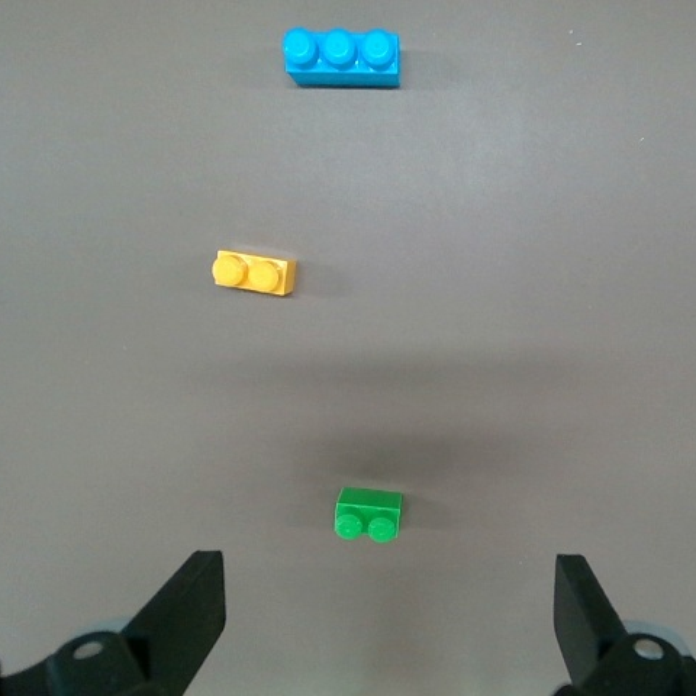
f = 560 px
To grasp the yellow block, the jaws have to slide left.
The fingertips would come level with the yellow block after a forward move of 34.3 centimetres.
